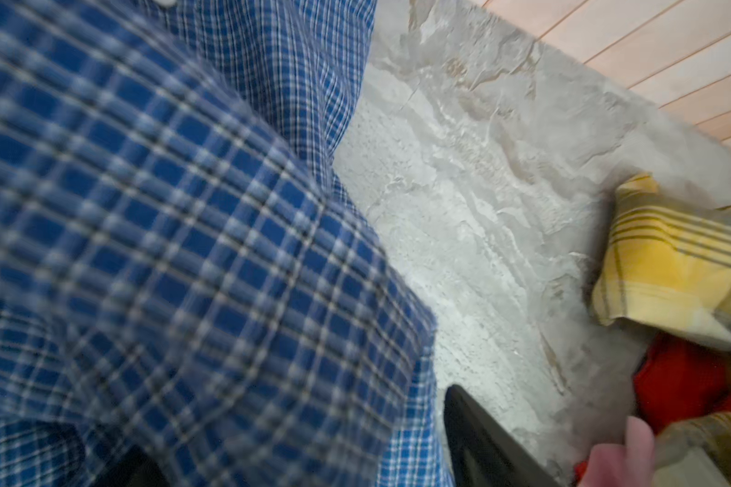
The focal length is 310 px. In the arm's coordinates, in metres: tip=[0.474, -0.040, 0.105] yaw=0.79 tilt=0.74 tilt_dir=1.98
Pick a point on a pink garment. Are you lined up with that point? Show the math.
Pink garment: pixel (620, 466)
Going straight down, the gripper lands at: (269, 357)
Error right in the picture ≈ 0.256 m
Error up in the picture ≈ -0.082 m
Picture right, in the arm's axes = (cos(yaw), sin(yaw)) = (cos(0.79), sin(0.79)) = (0.704, 0.710)
Picture up, in the arm's axes = (-sin(yaw), cos(yaw)) = (-0.710, 0.704)
Move = error right × picture right + error up × picture up = 0.256 × (0.704, 0.710) + (-0.082) × (-0.710, 0.704) = (0.238, 0.124) m
New position = tip + move = (0.474, -0.040) + (0.238, 0.124) = (0.712, 0.084) m
Length of the move = √(0.238² + 0.124²) = 0.268 m
Lined up (within 0.02 m)? 0.268 ≥ 0.02, so no
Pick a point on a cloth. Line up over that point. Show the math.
Cloth: pixel (685, 280)
Going straight down, the gripper lands at: (269, 357)
Error right in the picture ≈ 0.311 m
Error up in the picture ≈ 0.042 m
Picture right, in the arm's axes = (cos(yaw), sin(yaw)) = (cos(0.79), sin(0.79)) = (0.704, 0.710)
Picture up, in the arm's axes = (-sin(yaw), cos(yaw)) = (-0.710, 0.704)
Move = error right × picture right + error up × picture up = 0.311 × (0.704, 0.710) + 0.042 × (-0.710, 0.704) = (0.189, 0.250) m
New position = tip + move = (0.474, -0.040) + (0.189, 0.250) = (0.663, 0.210) m
Length of the move = √(0.189² + 0.250²) = 0.313 m
Lined up to begin with (within 0.02 m)? 0.313 ≥ 0.02, so no
